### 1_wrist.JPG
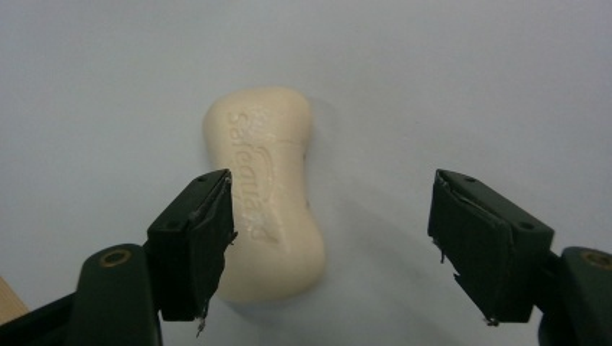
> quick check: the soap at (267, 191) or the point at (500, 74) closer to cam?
the soap at (267, 191)
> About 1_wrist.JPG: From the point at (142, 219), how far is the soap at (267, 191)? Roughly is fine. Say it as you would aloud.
eight centimetres
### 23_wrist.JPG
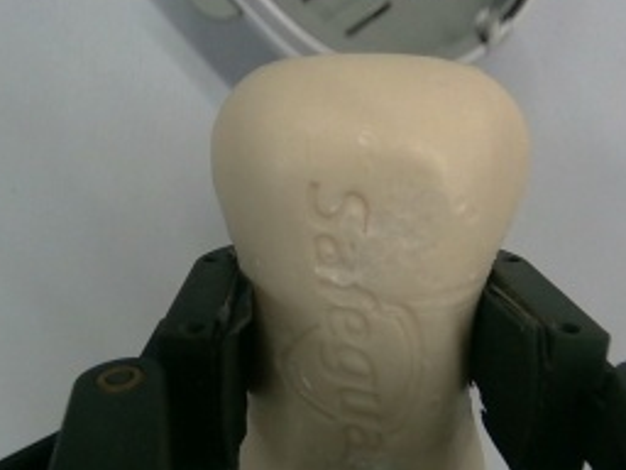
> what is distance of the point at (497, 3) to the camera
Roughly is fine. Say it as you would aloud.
nineteen centimetres
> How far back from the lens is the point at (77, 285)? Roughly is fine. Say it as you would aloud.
nineteen centimetres
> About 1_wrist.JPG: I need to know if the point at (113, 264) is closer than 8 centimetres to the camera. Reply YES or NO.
YES
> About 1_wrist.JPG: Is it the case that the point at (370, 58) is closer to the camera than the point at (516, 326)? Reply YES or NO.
NO
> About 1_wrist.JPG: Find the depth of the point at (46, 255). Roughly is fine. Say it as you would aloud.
sixteen centimetres
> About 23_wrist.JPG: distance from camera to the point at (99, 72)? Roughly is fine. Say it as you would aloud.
twenty centimetres
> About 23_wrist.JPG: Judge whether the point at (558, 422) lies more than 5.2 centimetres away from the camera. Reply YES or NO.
YES
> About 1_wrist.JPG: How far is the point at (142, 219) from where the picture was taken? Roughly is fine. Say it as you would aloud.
sixteen centimetres
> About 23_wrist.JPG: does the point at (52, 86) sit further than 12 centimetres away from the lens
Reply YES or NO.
YES
